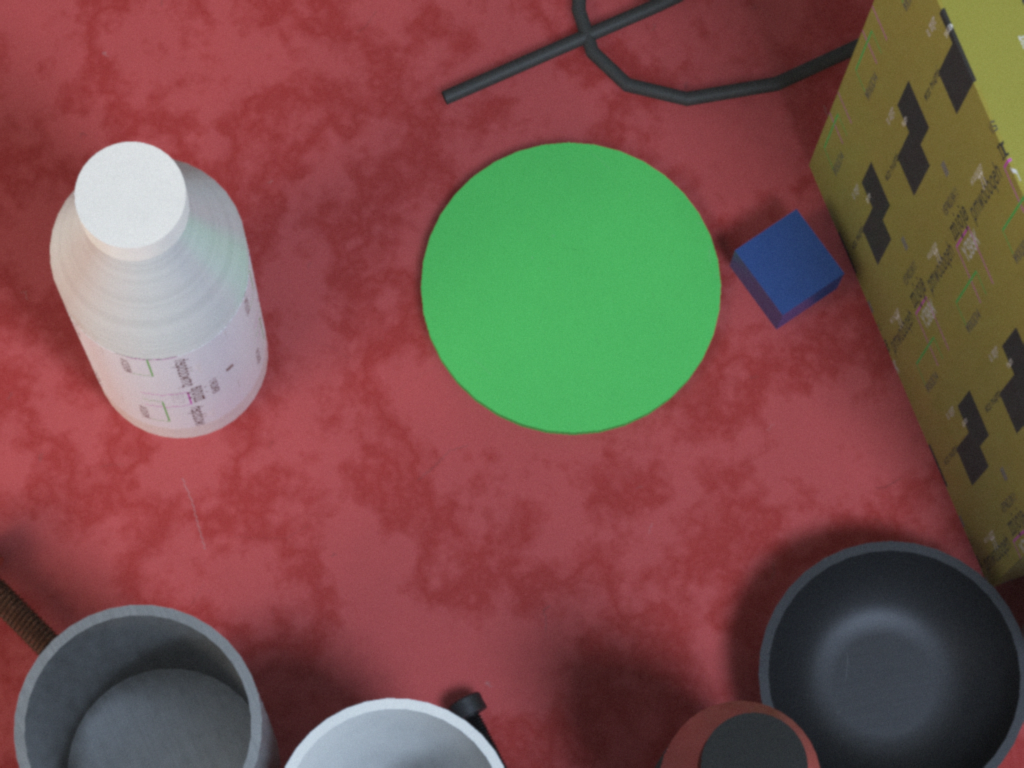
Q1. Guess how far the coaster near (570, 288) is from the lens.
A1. 1.027 meters

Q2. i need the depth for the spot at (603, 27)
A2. 1.047 meters

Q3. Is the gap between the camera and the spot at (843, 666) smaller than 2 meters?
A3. Yes

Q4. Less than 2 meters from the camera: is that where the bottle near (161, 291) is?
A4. Yes

